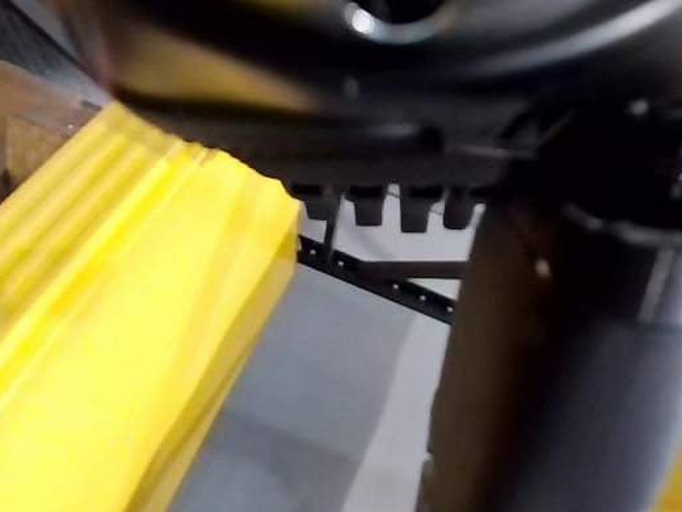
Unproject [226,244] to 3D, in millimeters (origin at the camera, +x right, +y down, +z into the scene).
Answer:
(-100, -8, 360)

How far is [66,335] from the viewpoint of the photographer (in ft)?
0.635

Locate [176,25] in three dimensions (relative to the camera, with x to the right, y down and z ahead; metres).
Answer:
(-0.018, -0.025, 0.047)

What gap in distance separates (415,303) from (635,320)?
720 millimetres

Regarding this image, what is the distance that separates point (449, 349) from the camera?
0.220ft

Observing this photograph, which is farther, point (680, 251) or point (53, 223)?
point (53, 223)

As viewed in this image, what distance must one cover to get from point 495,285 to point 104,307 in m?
0.217

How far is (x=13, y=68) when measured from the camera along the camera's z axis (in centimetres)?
48.9

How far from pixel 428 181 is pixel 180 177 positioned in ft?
0.683

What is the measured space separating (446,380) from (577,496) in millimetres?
25

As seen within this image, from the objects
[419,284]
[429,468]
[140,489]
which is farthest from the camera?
[419,284]

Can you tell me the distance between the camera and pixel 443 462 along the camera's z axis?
6.4 centimetres

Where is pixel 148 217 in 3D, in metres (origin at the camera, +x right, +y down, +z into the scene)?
(-0.101, -0.019, 0.223)

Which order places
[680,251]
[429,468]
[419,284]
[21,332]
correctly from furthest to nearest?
[419,284] → [21,332] → [429,468] → [680,251]

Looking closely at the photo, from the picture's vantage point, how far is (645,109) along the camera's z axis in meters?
0.046

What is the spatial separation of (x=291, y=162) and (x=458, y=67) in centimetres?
2.7

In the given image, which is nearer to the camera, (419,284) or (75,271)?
(75,271)

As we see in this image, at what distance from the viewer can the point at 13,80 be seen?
0.481 metres

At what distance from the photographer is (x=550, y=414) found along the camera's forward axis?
4.6cm

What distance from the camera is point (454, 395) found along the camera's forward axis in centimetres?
6.2

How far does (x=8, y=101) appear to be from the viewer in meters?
0.467

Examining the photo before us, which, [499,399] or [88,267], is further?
[88,267]

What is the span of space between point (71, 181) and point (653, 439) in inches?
9.00
